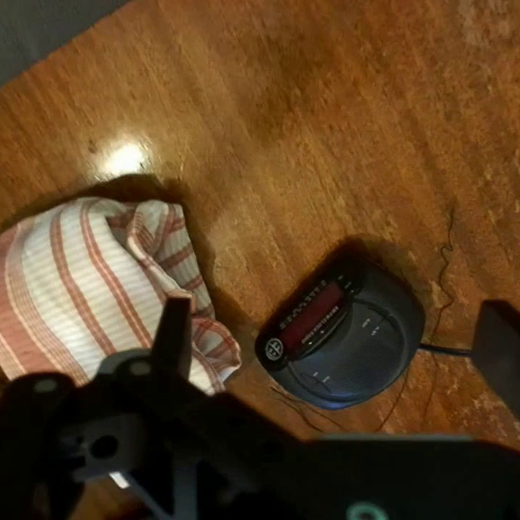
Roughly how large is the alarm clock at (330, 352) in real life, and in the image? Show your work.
Actual size ≈ 13.3 cm
Edges: (293, 395), (398, 277)
Size in the image = √((398 − 293)² + (395 − 277)²) = 158 px
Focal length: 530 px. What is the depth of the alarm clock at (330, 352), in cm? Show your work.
Distance = focal length × actual size ÷ size in the image = 530 × 13.3 ÷ 158 = 44.6 cm
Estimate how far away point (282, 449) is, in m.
0.08
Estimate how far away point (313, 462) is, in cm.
7.9
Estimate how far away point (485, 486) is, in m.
0.09
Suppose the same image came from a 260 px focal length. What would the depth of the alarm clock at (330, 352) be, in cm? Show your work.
Distance = focal length × actual size ÷ size in the image = 260 × 13.3 ÷ 158 = 21.9 cm
